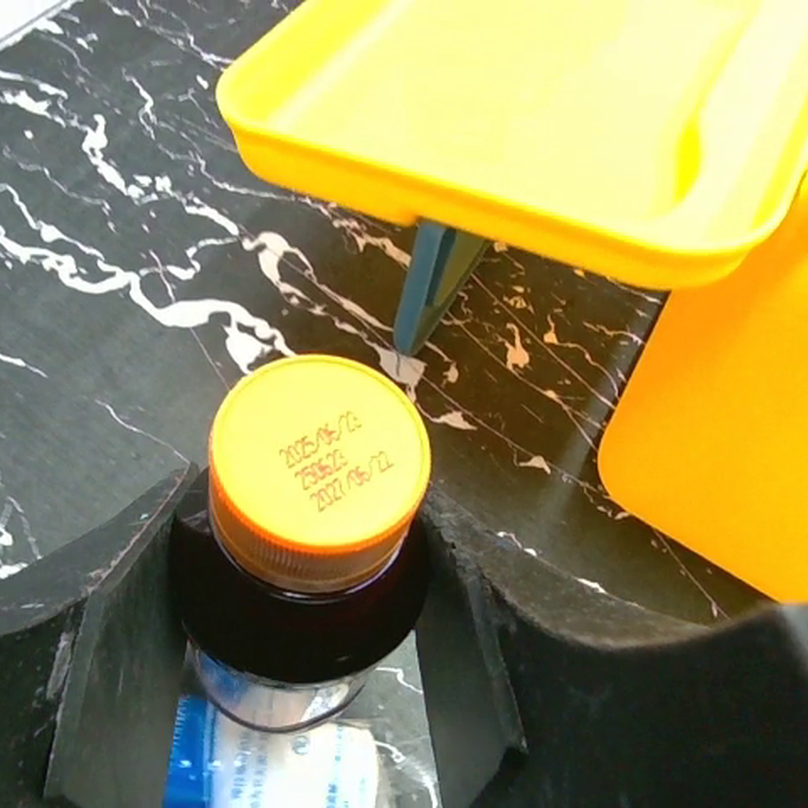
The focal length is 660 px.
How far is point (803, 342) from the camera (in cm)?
14.8
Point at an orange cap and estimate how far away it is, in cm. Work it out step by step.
Location: (318, 445)
Endpoints: (319, 356), (319, 591)
Apparent size = 591 - 356 = 235 px
Physical size ≈ 3.2 cm
Distance = focal length × physical size / apparent size = 660 × 3.2 / 235 = 9.0 cm
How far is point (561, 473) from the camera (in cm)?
24.6
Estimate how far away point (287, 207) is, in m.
0.29
